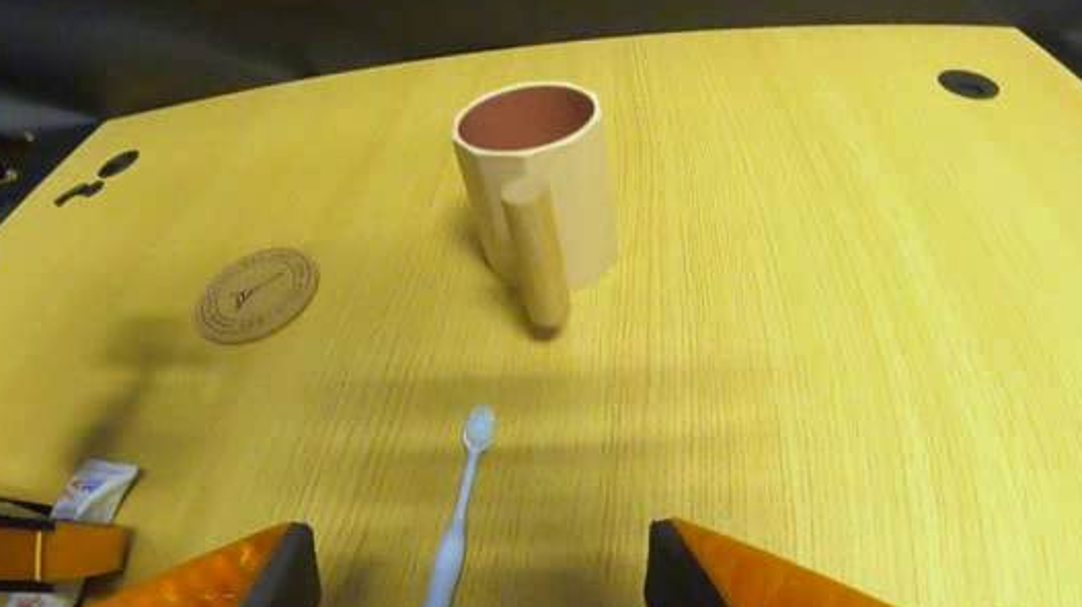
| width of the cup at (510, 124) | 7.3cm. |
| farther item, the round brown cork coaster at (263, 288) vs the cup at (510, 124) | The round brown cork coaster. |
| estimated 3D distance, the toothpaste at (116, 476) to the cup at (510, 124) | 31.2cm. |
